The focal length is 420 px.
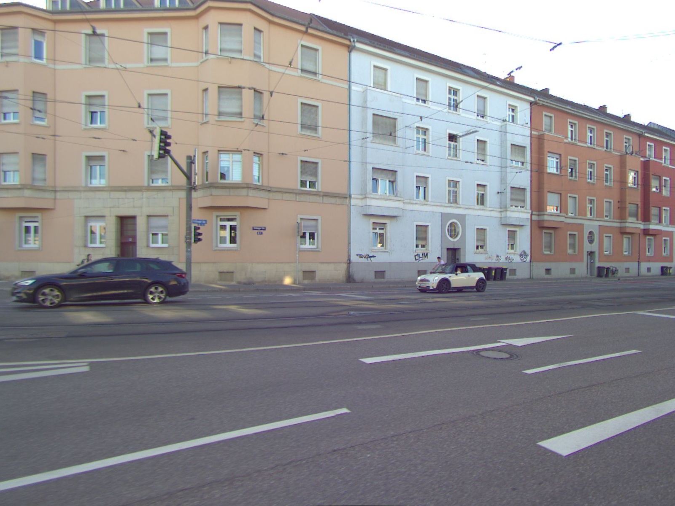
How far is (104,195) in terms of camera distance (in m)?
24.6

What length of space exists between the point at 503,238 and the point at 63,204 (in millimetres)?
30732

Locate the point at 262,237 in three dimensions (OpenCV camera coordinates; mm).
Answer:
(-4271, -835, 24133)

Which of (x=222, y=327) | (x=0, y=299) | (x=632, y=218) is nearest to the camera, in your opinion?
(x=222, y=327)

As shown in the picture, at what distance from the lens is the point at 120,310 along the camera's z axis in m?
10.5

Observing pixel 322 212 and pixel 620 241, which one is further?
pixel 620 241

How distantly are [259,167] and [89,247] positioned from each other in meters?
10.7

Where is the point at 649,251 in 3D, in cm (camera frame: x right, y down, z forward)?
(3518, -10, 4497)

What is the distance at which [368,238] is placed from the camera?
27.4 meters

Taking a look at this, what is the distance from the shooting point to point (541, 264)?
118ft

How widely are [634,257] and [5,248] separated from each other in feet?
179

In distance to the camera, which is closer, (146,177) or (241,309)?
(241,309)

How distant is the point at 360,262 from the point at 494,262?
12.7 metres

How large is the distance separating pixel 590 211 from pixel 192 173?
1471 inches

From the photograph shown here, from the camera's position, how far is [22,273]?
83.1ft

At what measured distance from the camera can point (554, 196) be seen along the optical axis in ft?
119

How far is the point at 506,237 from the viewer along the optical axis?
34.1 m

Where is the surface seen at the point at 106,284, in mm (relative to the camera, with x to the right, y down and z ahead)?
(-6824, 899, 12683)

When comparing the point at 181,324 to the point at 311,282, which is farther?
the point at 311,282

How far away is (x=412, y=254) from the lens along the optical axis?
2915 centimetres

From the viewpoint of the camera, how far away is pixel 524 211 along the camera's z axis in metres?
34.0

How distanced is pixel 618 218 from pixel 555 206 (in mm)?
10866

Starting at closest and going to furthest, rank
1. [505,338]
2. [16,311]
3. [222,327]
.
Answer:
[505,338] → [222,327] → [16,311]
